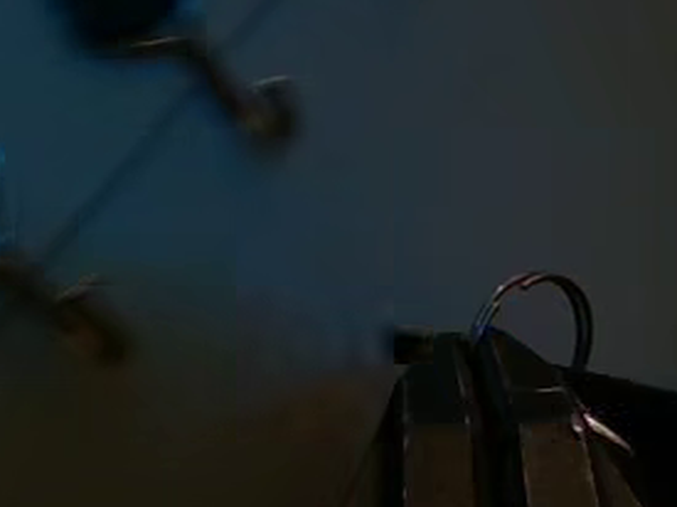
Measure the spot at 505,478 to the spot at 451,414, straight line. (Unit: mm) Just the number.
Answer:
9
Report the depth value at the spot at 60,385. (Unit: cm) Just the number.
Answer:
15.0
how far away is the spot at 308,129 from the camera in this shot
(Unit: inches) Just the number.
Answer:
6.4
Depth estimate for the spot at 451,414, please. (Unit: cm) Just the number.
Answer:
9.0
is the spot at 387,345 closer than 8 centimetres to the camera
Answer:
Nope.
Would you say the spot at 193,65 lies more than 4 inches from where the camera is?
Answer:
Yep.
